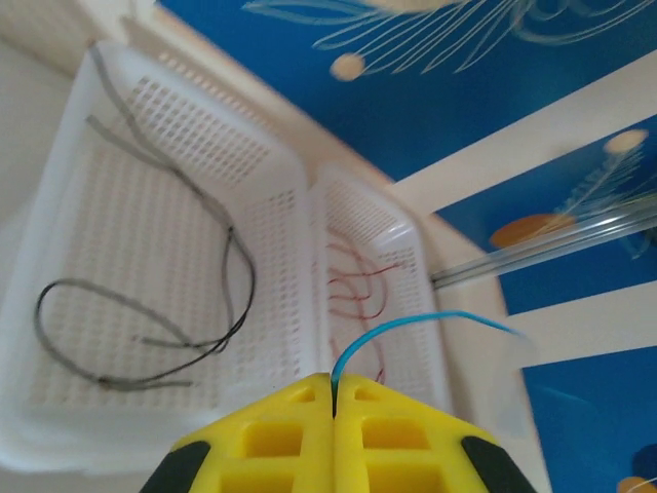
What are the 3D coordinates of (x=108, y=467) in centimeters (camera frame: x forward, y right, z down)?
(24.7, -13.6, 13.7)

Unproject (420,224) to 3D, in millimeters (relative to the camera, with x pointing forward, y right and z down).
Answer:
(785, 177, -42)

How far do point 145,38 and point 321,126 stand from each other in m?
0.229

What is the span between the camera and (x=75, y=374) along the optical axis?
1.099 feet

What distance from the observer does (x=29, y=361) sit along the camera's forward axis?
31.4 cm

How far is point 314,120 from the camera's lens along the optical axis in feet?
1.756

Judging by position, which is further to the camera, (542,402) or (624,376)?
(542,402)

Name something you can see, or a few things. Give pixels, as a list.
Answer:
- blue cable [411, 320]

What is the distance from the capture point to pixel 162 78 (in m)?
0.396

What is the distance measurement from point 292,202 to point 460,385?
635mm

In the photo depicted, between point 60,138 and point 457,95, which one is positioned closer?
point 60,138

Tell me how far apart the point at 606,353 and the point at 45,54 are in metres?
0.963

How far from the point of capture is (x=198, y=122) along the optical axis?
444mm

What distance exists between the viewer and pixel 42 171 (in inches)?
15.00

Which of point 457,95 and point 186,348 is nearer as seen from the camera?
point 186,348

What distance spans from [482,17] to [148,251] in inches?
16.85

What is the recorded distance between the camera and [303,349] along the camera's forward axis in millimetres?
417

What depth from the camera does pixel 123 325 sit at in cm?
37.9
